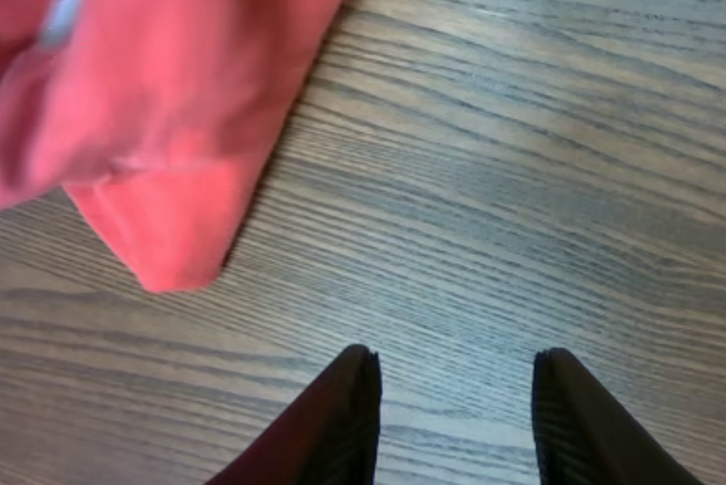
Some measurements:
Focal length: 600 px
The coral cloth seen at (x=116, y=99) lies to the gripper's left.
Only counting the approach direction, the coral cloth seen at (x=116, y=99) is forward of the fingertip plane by 10.1 cm.
